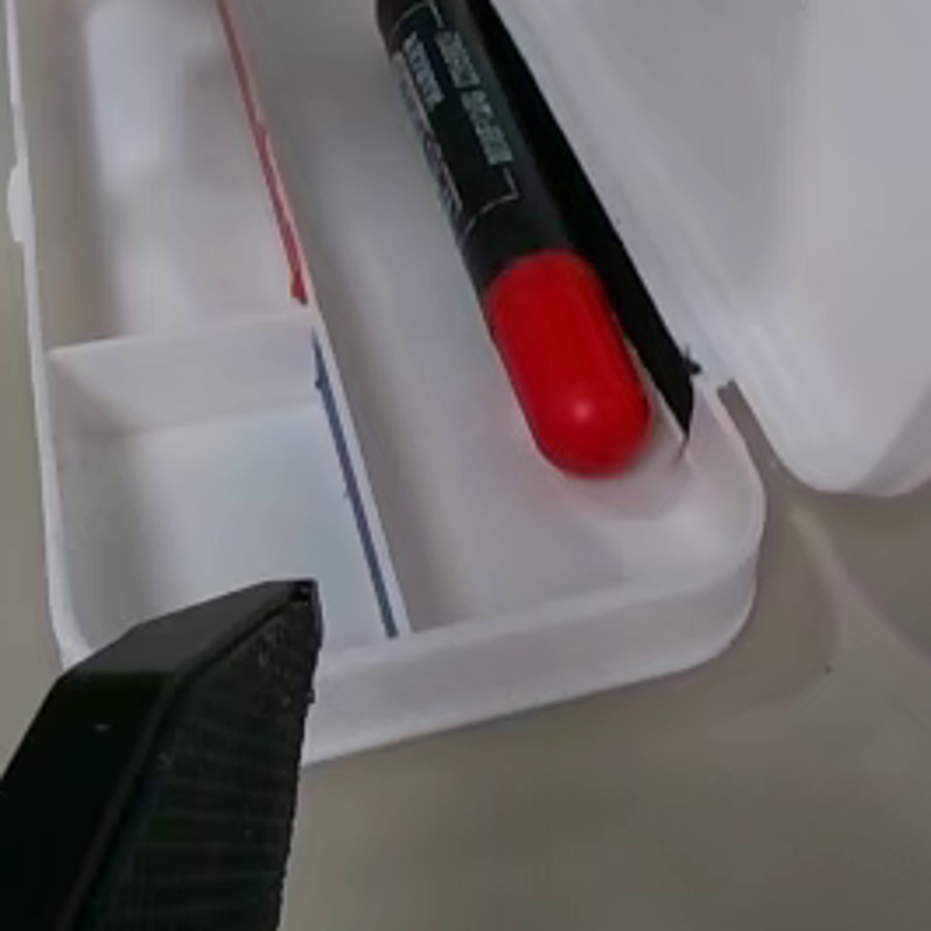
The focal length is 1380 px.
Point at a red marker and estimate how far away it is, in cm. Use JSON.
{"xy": [547, 316], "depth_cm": 18.4}
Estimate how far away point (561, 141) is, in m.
0.210
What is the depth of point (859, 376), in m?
0.159
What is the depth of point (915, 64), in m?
0.152
